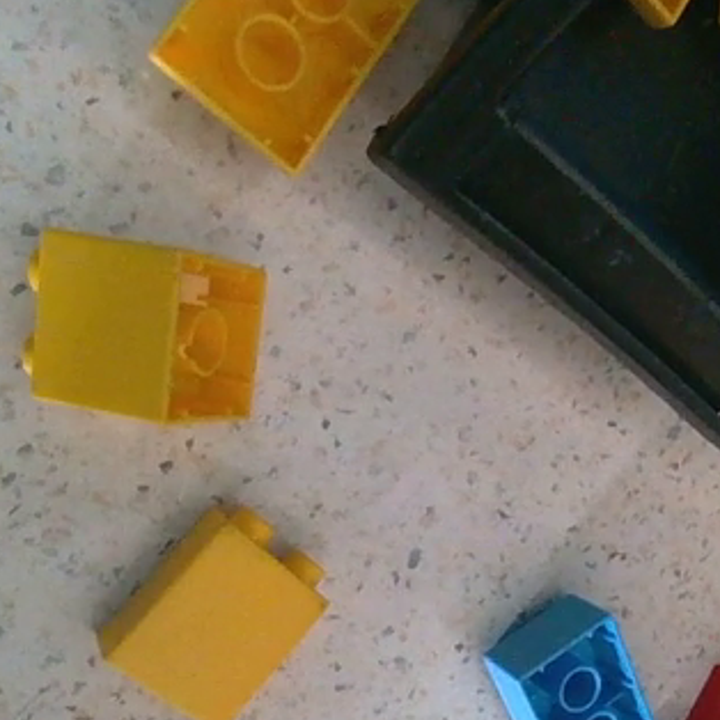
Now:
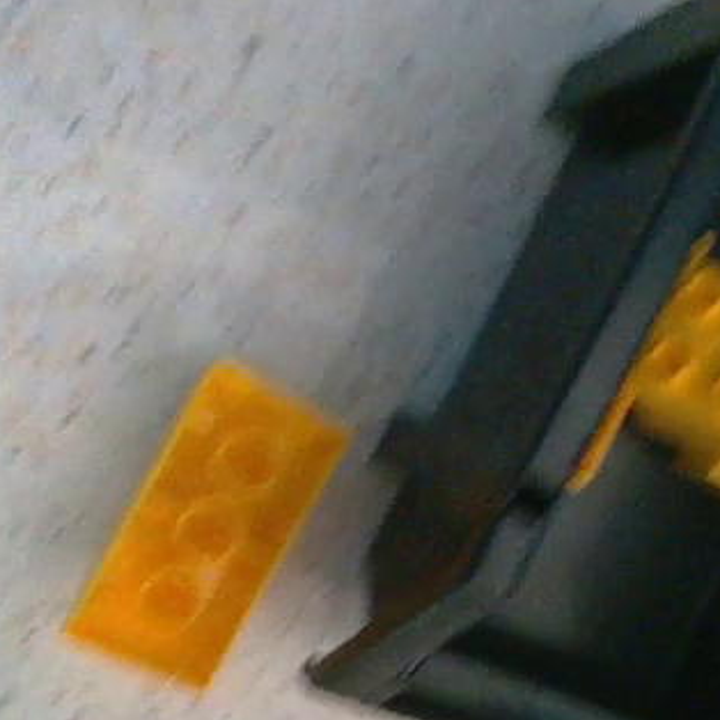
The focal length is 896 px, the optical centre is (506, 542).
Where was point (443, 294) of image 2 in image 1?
out of view
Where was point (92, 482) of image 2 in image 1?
out of view
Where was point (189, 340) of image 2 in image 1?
out of view
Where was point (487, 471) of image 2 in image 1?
out of view
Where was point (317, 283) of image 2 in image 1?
out of view
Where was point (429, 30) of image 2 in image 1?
out of view
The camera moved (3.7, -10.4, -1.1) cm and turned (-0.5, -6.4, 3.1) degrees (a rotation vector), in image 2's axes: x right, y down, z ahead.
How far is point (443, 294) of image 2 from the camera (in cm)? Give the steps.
Same point in image 1: out of view, so can't triangulate
Depth by eye: about 21.1 cm
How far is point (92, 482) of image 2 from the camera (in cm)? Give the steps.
Same point in image 1: out of view, so can't triangulate
Depth by eye: about 19.0 cm
